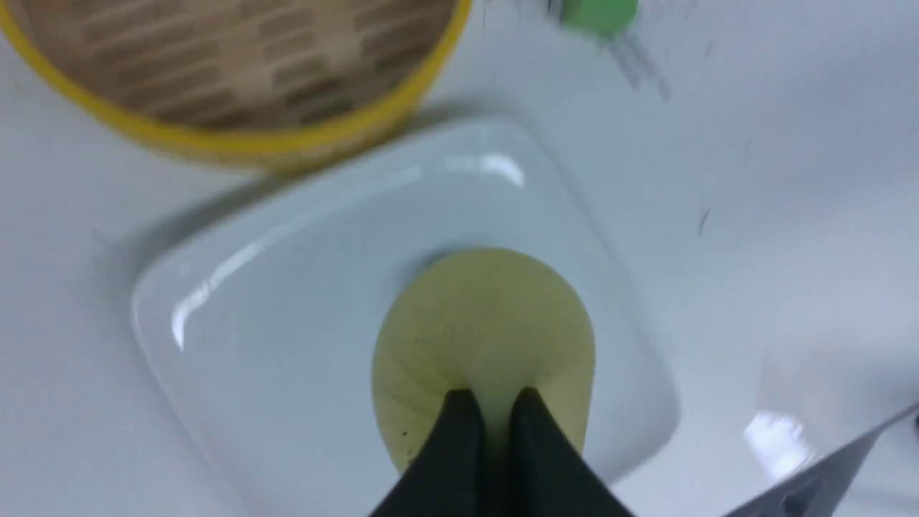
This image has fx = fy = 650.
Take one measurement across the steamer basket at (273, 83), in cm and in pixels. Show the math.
Physical size ~ 16.1 cm
Edges: (52, 84), (430, 84)
Size in the image = 430 - 52 = 378 px
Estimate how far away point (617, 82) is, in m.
0.400
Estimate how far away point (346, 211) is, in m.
0.347
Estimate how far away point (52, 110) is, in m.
0.329
